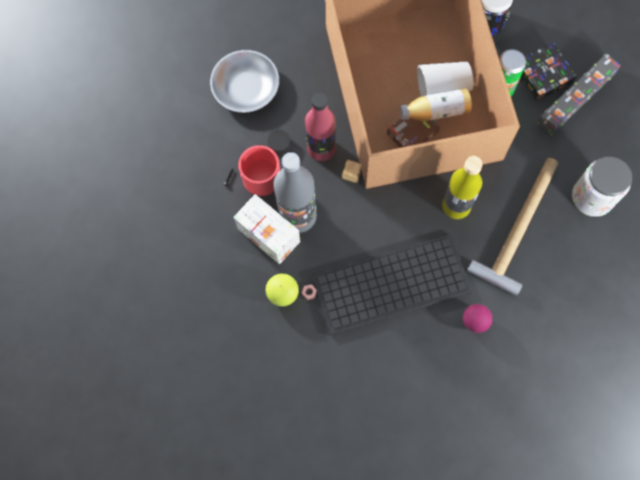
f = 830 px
> How far from the camera would you say the cup at 444,78 is?
1.75 m.
> What's nearer the camera in this picture, the ball at 477,318 or point 51,4?
The ball at 477,318.
> In three-dimensional space, how far apart are the cap at 279,142 and the ball at 477,318?
0.56 m.
